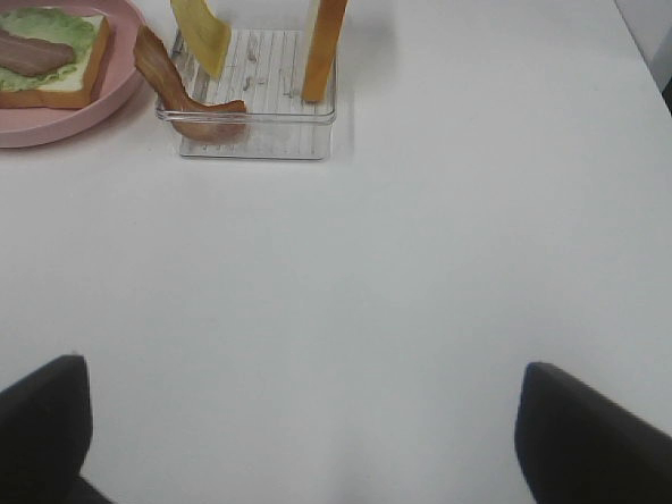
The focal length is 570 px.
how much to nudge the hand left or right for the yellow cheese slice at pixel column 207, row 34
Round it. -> 8 cm left
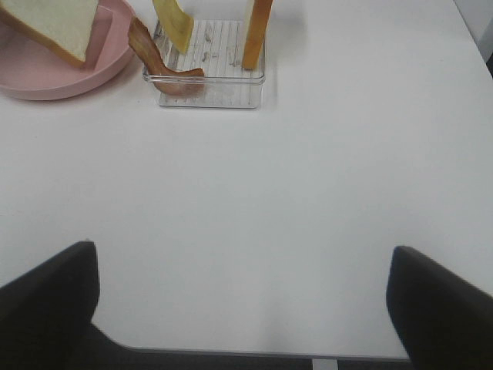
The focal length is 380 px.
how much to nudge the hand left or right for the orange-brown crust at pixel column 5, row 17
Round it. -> 25 cm left
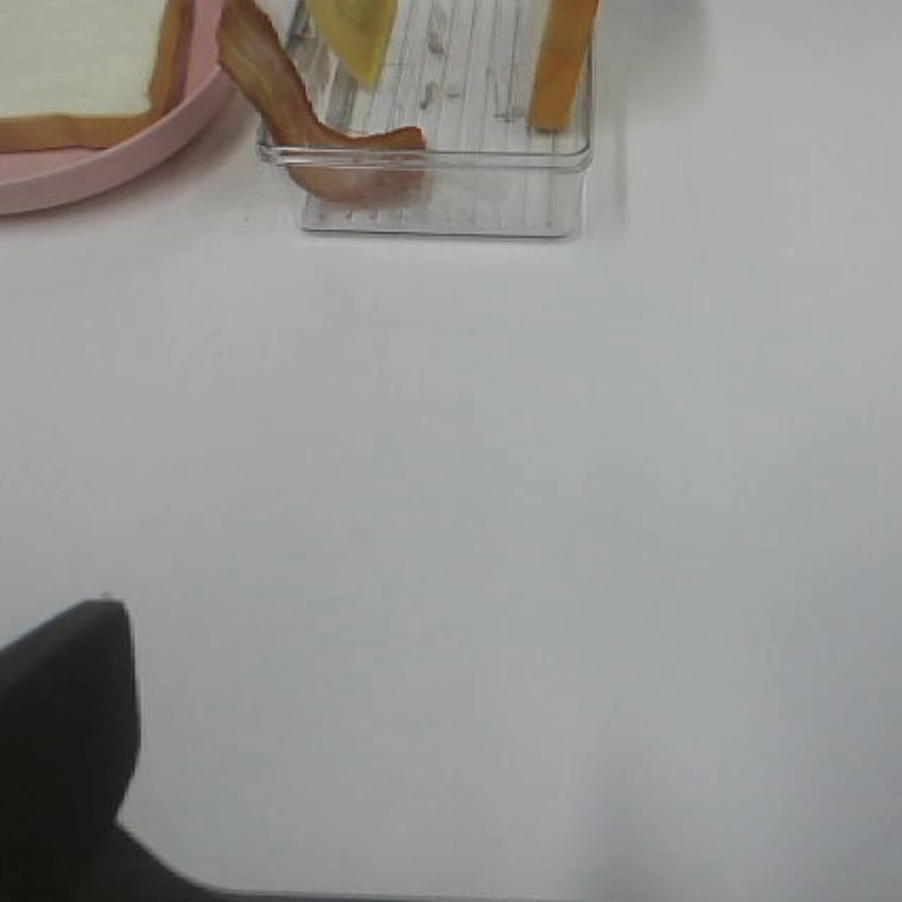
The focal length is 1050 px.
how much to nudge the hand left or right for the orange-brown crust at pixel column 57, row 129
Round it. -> 20 cm left
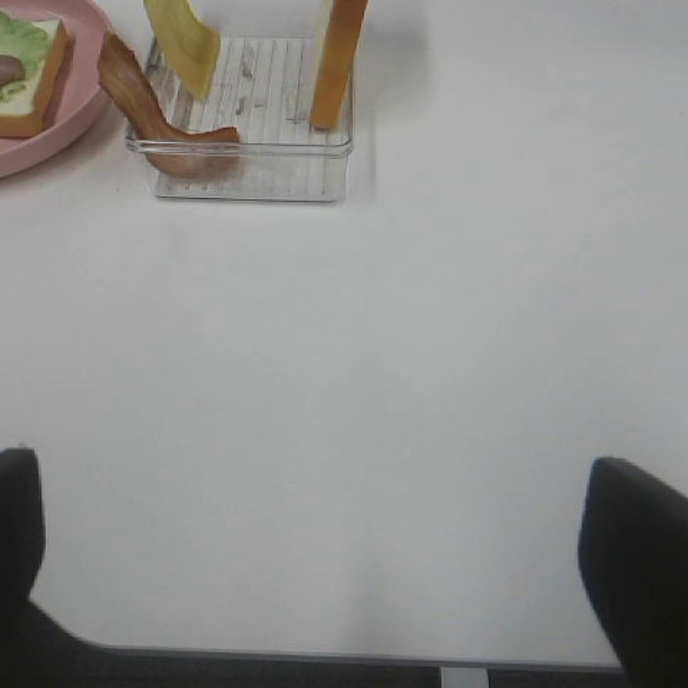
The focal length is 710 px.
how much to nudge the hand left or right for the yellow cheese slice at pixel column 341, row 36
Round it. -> 2 cm right
